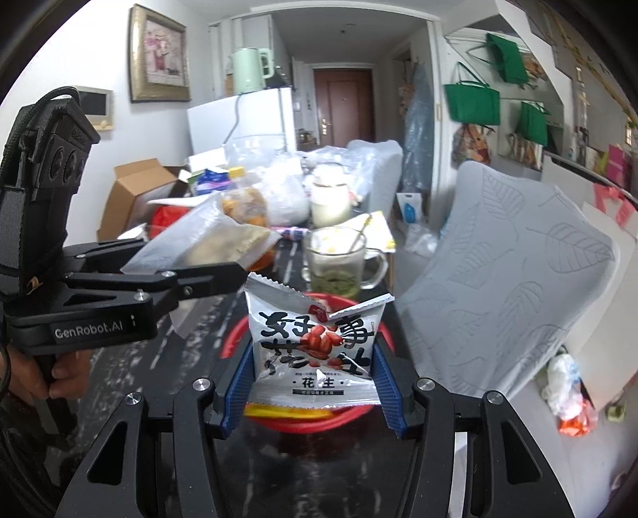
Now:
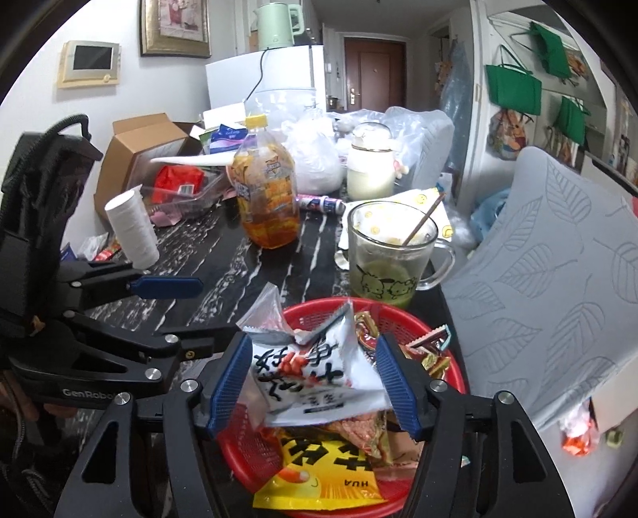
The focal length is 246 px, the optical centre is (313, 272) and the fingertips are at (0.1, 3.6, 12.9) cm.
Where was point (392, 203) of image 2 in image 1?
[340, 228]
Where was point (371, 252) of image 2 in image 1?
[321, 262]
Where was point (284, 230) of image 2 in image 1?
[263, 257]
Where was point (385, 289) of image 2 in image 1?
[333, 287]
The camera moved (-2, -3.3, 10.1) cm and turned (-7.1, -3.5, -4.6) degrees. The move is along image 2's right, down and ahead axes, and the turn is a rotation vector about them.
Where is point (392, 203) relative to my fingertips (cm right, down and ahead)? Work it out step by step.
In image 1: (340, 228)
Lens distortion: too large to triangulate
Depth by eye ≈ 24.3 cm
Right of the camera ≈ 8.2 cm
Down from the camera ≈ -7.2 cm
From the fingertips = (right, down, depth) - fingertips = (8.2, -7.2, 24.3) - (0.1, 3.6, 12.9) = (8.1, -10.8, 11.4) cm
Between the fingers? no
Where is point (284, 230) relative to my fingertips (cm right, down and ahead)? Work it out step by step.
In image 1: (263, 257)
Lens distortion: small
Corrected for the turn = (263, 257) rotated by (7.1, 3.5, 4.6) degrees = (280, 223)
Disparity in y = 223 - 230 = -7 px, too small to triangulate
Depth by eye ≈ 35.7 cm
Right of the camera = (x - centre x) × depth / focal length = (284 - 313) × 35.7 / 246 = -4.2 cm
Down from the camera = (y - centre y) × depth / focal length = (230 - 272) × 35.7 / 246 = -6.1 cm
From the fingertips = (right, down, depth) - fingertips = (-4.2, -6.1, 35.7) - (0.1, 3.6, 12.9) = (-4.3, -9.7, 22.8) cm
Between the fingers? no
